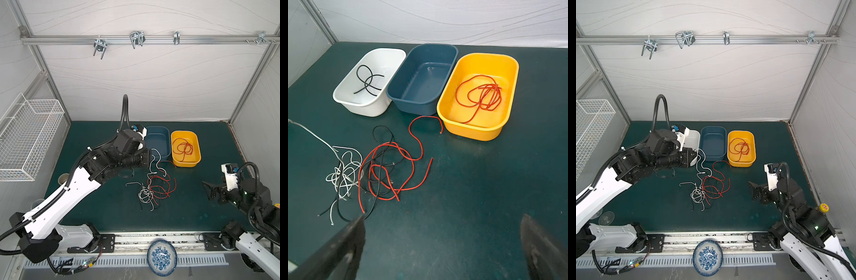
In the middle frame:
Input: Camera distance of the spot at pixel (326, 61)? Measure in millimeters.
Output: 750 mm.
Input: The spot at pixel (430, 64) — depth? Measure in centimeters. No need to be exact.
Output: 56 cm.
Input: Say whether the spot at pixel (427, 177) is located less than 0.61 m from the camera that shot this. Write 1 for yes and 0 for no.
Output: 1
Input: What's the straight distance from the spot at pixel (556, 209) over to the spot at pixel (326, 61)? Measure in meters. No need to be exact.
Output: 0.96 m.
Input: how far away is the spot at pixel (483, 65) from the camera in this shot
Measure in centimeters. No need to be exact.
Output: 45 cm.
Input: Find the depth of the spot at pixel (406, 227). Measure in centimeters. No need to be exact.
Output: 32 cm.
